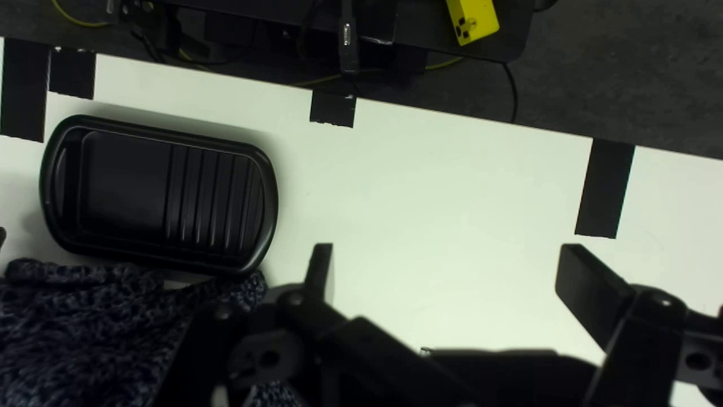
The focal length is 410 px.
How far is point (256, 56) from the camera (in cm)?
116.0
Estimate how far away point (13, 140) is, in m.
0.473
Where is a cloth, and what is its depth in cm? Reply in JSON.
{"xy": [94, 323], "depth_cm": 38.7}
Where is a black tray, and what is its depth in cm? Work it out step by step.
Position in the image: (159, 196)
Edges: (40, 177), (276, 218)
Apparent span = √((276 − 40)² + (218 − 177)²) = 240 px
Actual span ≈ 25.7 cm
Distance = focal length × actual span ÷ apparent span = 410 × 25.7 ÷ 240 = 43.9 cm
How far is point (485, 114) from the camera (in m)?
1.238
